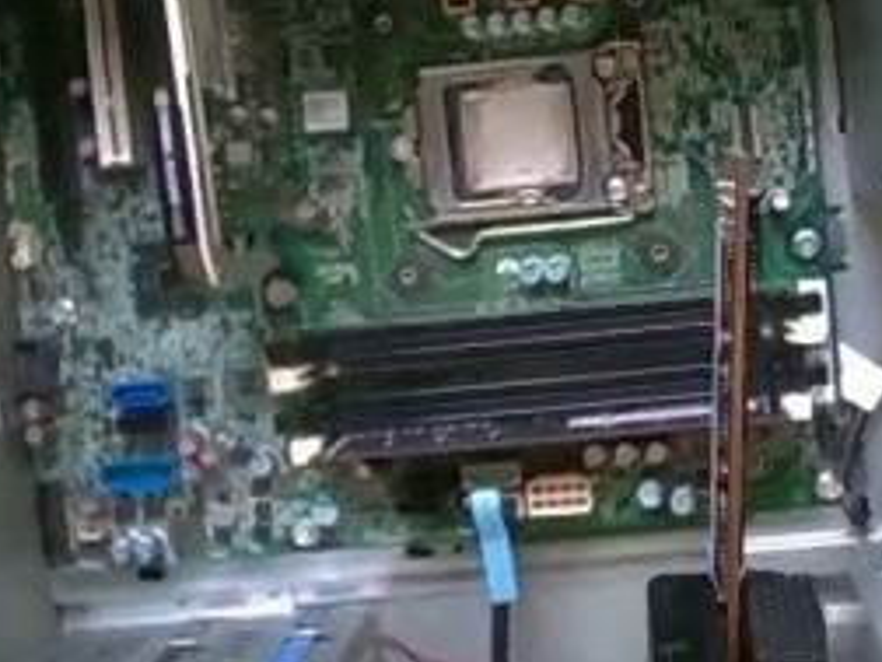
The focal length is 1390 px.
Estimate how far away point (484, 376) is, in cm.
40.5
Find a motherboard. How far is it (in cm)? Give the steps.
Location: (379, 68)
Edge pixels: (1, 141), (811, 80)
Size in pixels = √((811 − 1)² + (141 − 80)²) = 812 px
True size ≈ 24.1 cm
Depth = focal length × true size / size in pixels = 1390 × 24.1 / 812 = 41.3 cm
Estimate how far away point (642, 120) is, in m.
0.404
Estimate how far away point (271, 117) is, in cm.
38.8
